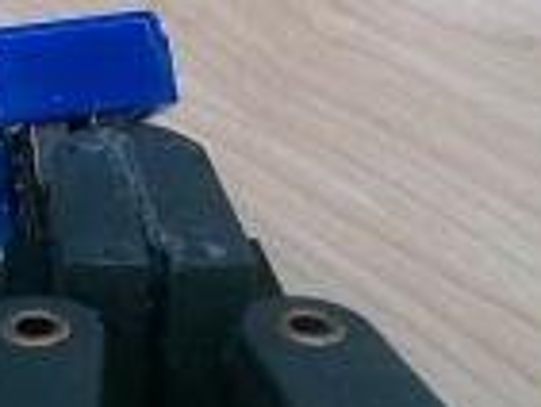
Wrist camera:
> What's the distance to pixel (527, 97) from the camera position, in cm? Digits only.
27.0
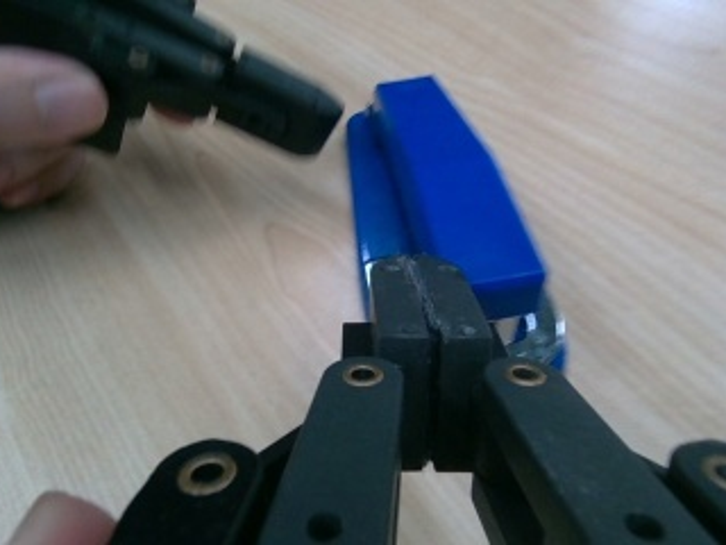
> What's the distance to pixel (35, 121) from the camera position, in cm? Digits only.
13.3
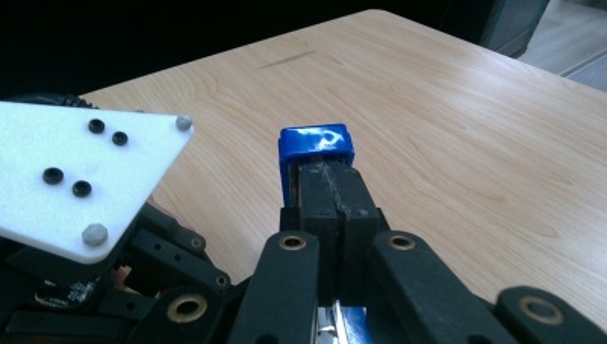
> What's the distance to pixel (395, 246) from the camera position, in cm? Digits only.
7.2
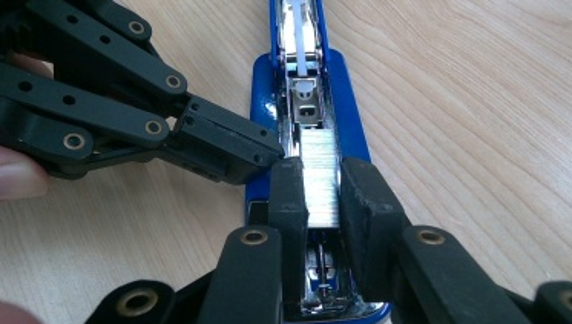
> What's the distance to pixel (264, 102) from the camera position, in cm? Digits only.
16.0
